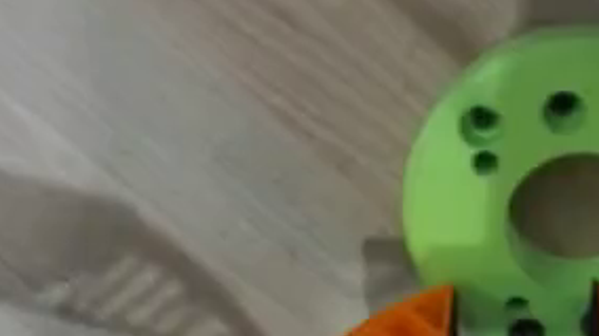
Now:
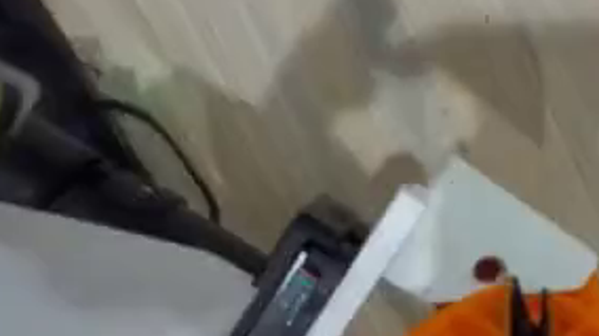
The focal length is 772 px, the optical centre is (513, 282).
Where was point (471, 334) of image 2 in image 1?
on the gripper
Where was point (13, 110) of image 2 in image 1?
moved
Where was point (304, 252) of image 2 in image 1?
moved
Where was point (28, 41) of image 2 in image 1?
out of view
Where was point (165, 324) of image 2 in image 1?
out of view
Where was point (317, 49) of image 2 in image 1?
out of view
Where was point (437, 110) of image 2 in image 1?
out of view
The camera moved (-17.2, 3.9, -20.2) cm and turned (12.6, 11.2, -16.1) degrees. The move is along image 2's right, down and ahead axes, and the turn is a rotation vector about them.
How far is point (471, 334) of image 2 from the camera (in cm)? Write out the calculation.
Match in image 1: it moves with the camera, so can't triangulate
Estimated depth ≈ 15.6 cm
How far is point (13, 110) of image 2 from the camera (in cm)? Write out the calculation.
Match in image 1: it moved, so can't triangulate
Estimated depth ≈ 10.8 cm
